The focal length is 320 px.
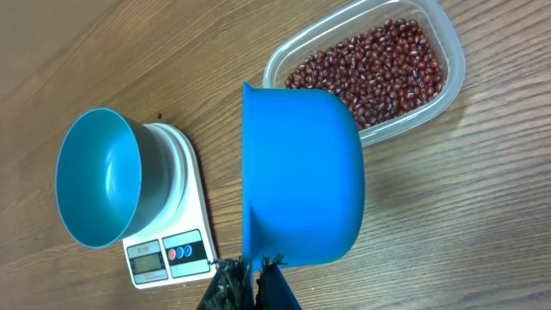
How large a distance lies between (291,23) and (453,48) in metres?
0.198

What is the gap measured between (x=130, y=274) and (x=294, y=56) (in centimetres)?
39.6

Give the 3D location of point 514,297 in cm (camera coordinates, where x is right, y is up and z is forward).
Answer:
(19.5, -11.7, 27.0)

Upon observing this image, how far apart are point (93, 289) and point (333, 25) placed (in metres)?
0.530

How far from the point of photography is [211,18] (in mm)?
444

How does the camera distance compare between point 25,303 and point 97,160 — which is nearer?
point 97,160

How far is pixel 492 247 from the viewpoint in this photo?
0.918 feet

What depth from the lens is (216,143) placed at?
41.9 centimetres

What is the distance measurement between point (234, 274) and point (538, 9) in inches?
13.51

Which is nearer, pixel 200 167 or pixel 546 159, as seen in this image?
pixel 546 159

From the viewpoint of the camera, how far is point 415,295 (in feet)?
0.988

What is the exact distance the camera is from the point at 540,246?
0.873 feet

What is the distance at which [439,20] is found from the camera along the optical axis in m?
0.249

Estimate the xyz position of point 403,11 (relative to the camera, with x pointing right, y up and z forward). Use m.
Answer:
(0.108, 0.122, 0.279)

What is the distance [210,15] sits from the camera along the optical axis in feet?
1.463

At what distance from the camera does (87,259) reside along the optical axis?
51.8 cm

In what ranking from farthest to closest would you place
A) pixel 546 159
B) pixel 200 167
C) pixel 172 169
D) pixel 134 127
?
pixel 200 167, pixel 172 169, pixel 134 127, pixel 546 159

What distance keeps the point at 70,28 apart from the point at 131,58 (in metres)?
0.171

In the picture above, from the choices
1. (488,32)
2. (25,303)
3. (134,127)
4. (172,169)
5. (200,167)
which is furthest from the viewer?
(25,303)

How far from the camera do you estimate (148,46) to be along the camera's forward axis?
49.8 cm

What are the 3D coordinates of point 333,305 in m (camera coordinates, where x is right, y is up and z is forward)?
(0.060, -0.156, 0.334)

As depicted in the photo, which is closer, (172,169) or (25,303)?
(172,169)

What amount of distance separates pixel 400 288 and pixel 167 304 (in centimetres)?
30.5
